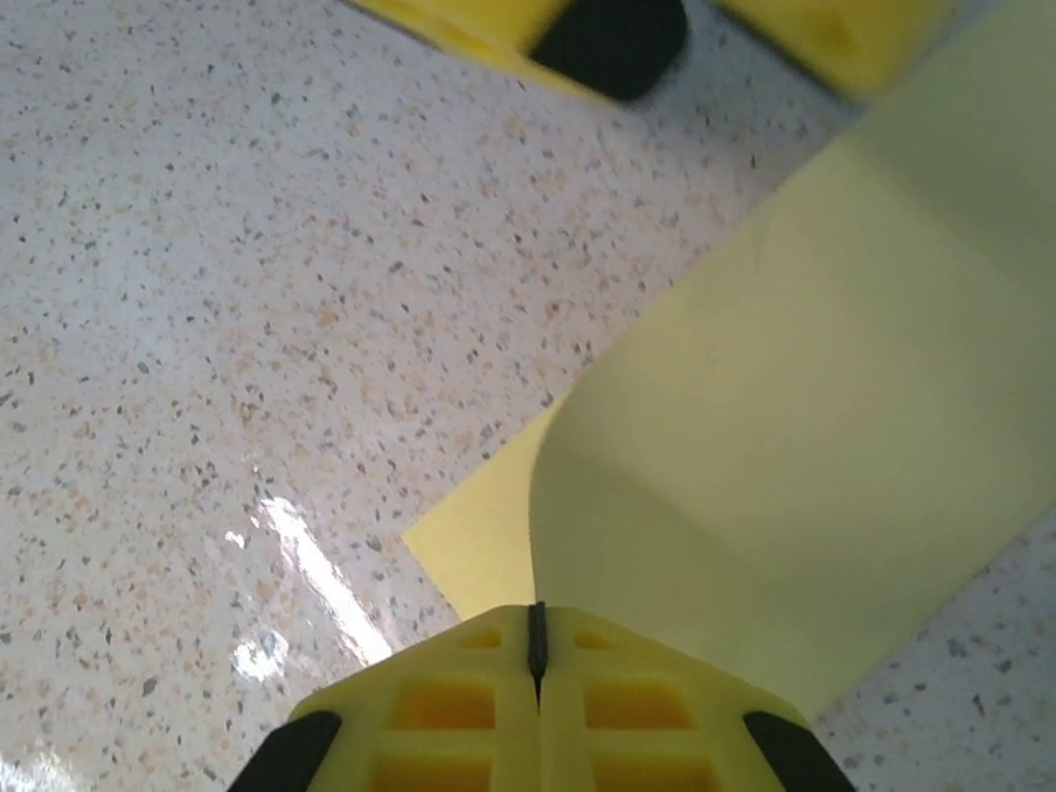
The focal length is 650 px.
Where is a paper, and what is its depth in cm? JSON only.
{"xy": [815, 438], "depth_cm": 15.7}
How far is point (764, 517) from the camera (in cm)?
15.6
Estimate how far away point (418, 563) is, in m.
0.167
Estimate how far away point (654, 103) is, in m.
0.181
